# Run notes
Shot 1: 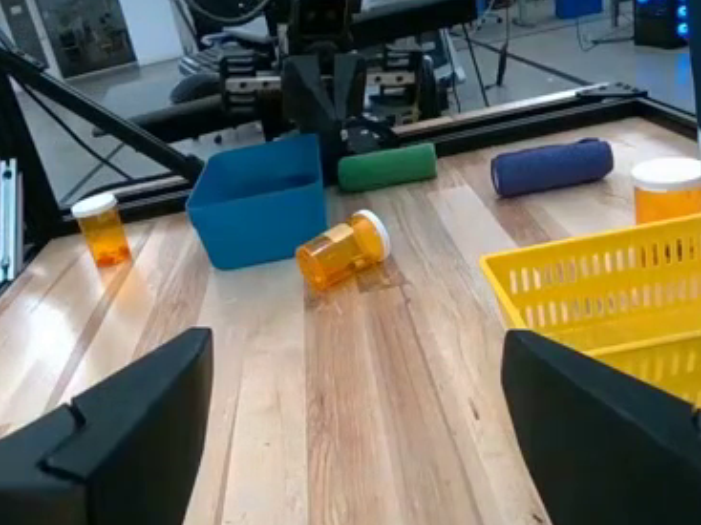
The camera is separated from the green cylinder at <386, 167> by 69.5 cm.
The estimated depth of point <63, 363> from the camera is 47.1 cm.
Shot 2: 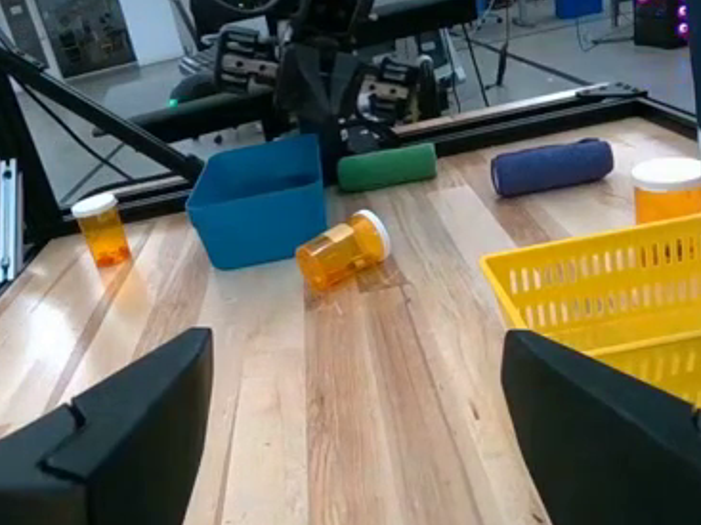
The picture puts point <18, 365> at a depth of 48.0 cm.
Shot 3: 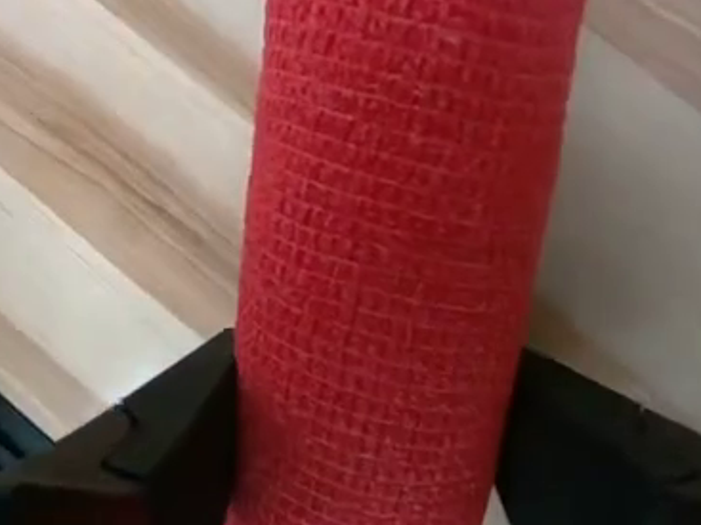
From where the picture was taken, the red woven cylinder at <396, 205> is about 7.0 cm away.
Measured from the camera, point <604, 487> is 6.9 cm away.
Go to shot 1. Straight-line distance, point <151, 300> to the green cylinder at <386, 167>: 30.0 cm.
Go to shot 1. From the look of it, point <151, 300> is 54.6 cm from the camera.
